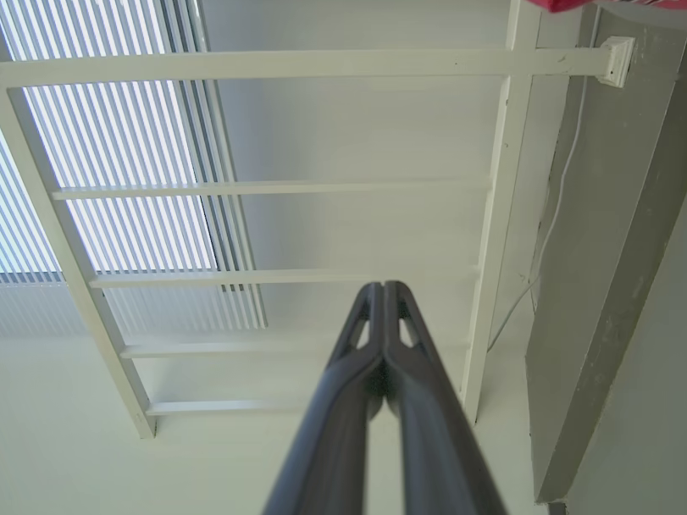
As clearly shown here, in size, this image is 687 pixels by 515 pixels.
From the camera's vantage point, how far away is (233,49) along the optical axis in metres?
0.885

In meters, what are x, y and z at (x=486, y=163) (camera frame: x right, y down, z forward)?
(0.348, -0.228, 0.981)

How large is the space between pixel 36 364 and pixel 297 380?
76.7cm

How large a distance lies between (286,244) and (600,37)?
81.9cm

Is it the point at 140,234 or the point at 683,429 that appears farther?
the point at 140,234

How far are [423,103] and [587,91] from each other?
33.1cm

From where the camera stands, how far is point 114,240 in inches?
40.18

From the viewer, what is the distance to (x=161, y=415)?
1.104 metres

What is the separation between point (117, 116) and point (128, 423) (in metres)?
0.792

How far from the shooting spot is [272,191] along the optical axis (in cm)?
77.2

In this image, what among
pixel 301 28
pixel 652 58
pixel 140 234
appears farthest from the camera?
pixel 140 234

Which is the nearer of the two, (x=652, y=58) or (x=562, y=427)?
(x=652, y=58)

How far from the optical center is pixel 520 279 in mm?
1116

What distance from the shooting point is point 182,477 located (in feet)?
3.495

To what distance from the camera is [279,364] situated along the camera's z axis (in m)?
1.126

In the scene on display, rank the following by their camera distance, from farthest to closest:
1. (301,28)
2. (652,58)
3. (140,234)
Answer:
(140,234)
(301,28)
(652,58)

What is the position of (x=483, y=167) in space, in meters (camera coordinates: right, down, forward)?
(0.342, -0.220, 0.986)

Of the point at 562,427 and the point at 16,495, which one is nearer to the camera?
the point at 562,427

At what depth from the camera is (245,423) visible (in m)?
1.109

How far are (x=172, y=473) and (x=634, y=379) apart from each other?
3.568 feet

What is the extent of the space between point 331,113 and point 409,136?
18.7 cm

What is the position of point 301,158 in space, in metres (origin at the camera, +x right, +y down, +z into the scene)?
(-0.099, -0.236, 0.996)

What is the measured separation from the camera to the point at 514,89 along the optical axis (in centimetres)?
65.9
